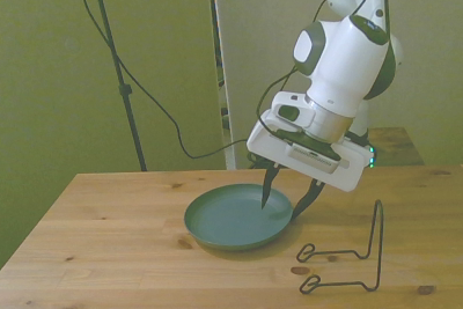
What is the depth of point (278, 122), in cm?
70.6
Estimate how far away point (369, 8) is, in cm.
78.4
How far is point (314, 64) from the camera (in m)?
0.690
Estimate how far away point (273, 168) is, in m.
0.765
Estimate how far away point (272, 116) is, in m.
0.705
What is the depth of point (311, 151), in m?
0.738
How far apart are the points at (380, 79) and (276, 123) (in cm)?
19.8
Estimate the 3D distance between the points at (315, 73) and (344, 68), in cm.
6.3
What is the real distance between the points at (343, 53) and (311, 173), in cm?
20.3
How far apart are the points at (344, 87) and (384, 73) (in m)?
0.135
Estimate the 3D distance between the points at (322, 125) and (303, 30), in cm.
16.5
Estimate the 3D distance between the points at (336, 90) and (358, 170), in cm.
14.8
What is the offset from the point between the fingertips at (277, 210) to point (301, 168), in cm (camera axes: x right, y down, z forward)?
4.1, -7.1, -6.6
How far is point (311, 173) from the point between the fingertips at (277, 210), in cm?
10.7
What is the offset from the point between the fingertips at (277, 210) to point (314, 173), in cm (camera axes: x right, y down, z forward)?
6.3, -6.3, -6.4
